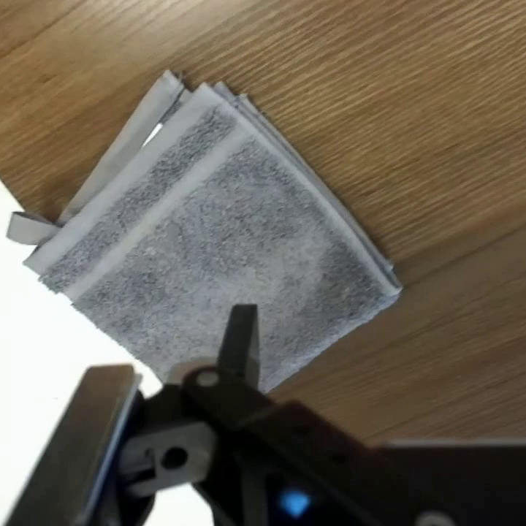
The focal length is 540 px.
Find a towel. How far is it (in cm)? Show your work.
Location: (212, 229)
Edges: (123, 165), (302, 366)
Span in the image = √((302 − 123)² + (366 − 165)²) = 269 px
Actual span ≈ 16.1 cm
Distance from the camera = focal length × actual span / span in the image = 540 × 16.1 / 269 = 32.3 cm
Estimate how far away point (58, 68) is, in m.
0.300
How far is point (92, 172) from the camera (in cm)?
32.0
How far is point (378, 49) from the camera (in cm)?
28.0
